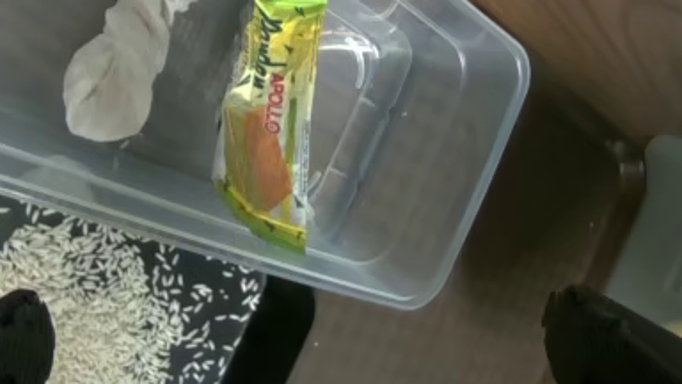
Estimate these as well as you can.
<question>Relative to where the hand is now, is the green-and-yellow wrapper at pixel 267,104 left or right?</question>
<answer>Left.</answer>
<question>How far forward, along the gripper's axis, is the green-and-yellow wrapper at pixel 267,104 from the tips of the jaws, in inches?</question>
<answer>6.5 inches.</answer>
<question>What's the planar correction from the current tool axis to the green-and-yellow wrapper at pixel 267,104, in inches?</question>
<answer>Left by 0.5 inches, down by 1.5 inches.</answer>
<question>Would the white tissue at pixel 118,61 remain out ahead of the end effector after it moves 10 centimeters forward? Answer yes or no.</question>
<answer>Yes.</answer>
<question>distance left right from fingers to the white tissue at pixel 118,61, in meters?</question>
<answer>Left by 0.075 meters.</answer>
